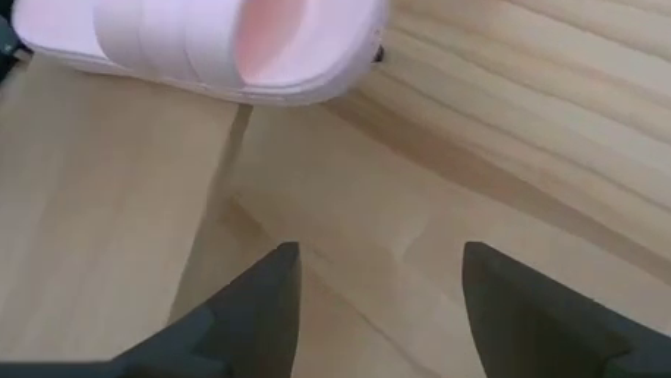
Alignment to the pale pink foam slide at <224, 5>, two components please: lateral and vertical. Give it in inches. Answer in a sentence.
You'd go 2.4 in to the left and 2.1 in up.

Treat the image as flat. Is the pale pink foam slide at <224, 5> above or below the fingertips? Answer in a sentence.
The pale pink foam slide at <224, 5> appears above the fingertips in the image.

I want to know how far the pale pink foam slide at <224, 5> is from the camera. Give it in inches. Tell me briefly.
Maybe 8.0 in.

